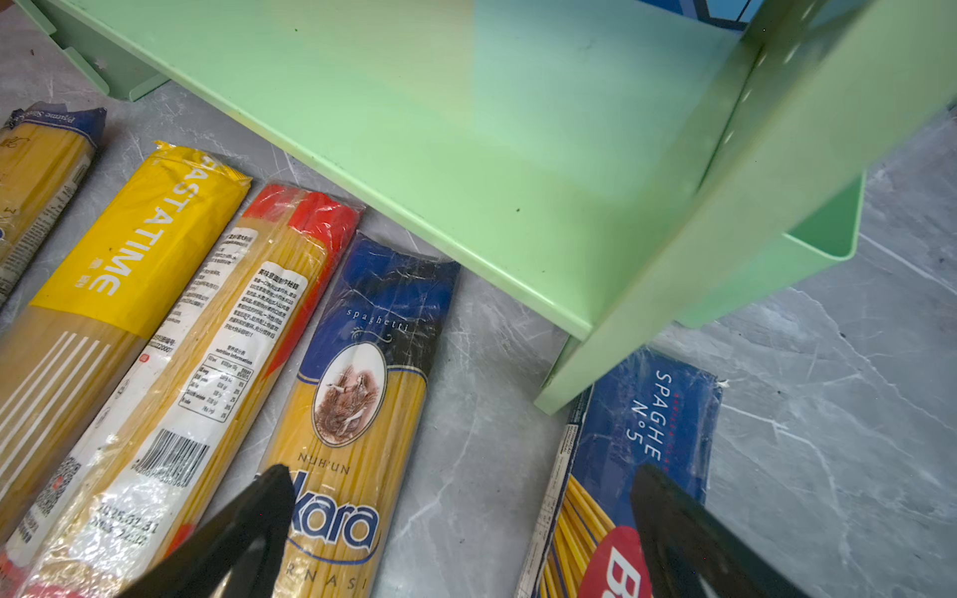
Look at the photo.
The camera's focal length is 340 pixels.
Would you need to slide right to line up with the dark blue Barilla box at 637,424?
yes
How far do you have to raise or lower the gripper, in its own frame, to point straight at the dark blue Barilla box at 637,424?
down: 2.1 in
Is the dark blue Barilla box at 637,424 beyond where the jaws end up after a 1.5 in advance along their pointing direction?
yes
